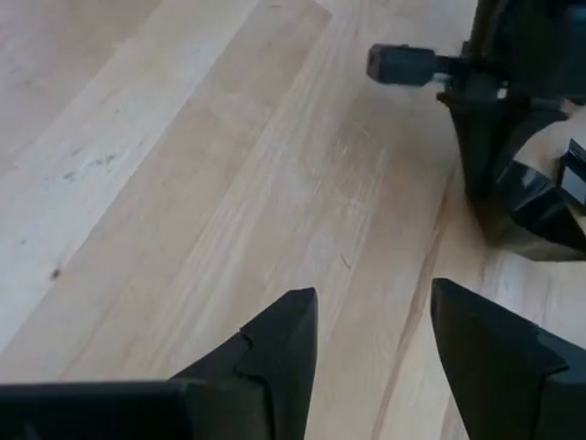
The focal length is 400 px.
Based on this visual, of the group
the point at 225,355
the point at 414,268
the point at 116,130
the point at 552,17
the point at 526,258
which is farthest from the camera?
the point at 526,258

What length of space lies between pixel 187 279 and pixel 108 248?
0.136 ft

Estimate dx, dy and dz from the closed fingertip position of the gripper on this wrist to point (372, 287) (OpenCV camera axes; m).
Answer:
(0.030, 0.024, 0.143)

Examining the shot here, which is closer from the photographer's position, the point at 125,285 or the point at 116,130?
the point at 125,285

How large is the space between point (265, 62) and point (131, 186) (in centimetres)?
12.3

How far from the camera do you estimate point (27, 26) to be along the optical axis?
0.228m

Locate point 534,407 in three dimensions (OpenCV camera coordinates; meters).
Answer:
(0.037, 0.029, 0.056)

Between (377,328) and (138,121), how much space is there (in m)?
0.187

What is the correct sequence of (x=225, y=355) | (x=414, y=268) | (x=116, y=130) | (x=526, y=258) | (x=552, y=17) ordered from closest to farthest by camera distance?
(x=225, y=355), (x=552, y=17), (x=116, y=130), (x=414, y=268), (x=526, y=258)

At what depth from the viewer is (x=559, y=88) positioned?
7.78 inches

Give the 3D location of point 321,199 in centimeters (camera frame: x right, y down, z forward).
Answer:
(1.9, -1.3, 25.7)

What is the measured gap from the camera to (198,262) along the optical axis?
0.725 feet

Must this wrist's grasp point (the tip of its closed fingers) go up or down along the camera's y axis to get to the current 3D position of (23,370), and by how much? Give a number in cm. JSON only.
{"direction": "down", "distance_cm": 4.6}

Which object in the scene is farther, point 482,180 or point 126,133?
point 482,180

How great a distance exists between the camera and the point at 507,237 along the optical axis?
274mm

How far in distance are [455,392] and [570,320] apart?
11.50 inches

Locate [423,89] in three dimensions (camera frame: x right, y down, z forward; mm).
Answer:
(108, -108, 318)

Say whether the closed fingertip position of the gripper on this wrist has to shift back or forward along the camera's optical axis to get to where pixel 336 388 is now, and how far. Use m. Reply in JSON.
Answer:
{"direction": "forward", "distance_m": 0.117}

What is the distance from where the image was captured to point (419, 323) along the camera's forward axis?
25.5cm

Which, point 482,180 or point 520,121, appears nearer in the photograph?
point 520,121

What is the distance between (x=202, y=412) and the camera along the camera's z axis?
0.129ft

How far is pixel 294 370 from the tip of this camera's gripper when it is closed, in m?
0.039

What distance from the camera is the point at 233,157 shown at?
24.6 cm

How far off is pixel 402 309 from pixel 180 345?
13.7 cm

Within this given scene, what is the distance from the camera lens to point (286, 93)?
27.2 cm

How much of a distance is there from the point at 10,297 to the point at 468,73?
0.877 ft

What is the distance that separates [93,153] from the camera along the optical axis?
0.722ft
